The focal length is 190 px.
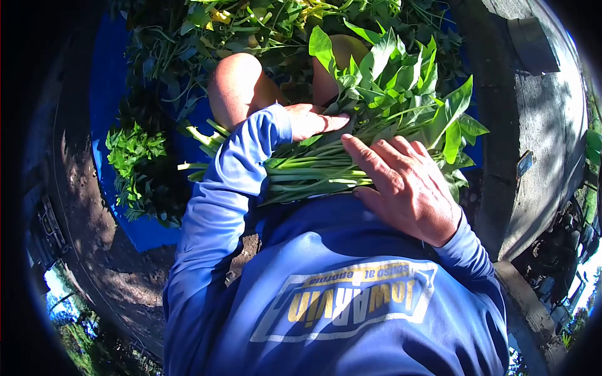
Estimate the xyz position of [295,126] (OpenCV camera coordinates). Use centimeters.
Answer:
(-3.2, -9.2, 25.2)

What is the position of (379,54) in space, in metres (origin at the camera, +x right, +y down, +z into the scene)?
(0.087, -0.201, 0.215)

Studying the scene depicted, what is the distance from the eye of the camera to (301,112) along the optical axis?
257 millimetres

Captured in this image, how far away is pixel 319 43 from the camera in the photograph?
24.8cm

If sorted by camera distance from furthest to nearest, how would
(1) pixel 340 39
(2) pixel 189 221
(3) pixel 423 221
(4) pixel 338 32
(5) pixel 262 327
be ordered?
(4) pixel 338 32, (1) pixel 340 39, (2) pixel 189 221, (3) pixel 423 221, (5) pixel 262 327

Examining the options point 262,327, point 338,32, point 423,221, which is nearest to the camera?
point 262,327

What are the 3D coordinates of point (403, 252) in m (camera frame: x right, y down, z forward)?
(0.116, 0.081, 0.241)

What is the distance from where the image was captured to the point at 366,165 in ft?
0.733

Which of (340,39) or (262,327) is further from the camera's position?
(340,39)

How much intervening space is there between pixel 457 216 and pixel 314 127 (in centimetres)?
22.8

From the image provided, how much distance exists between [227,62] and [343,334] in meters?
0.405

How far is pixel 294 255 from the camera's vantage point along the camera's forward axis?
0.739 feet

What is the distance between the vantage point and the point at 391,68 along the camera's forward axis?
0.258 m

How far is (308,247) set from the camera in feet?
0.775

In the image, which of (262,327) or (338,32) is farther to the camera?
(338,32)

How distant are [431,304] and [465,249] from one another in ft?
0.367

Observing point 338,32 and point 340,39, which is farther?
point 338,32

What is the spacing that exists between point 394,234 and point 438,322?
0.450 feet

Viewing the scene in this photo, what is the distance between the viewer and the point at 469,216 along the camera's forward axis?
0.814 m

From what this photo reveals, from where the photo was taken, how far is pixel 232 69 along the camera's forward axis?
0.248 m

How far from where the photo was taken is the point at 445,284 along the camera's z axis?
0.184 m

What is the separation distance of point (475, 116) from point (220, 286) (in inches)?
41.06

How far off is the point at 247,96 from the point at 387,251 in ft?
1.053
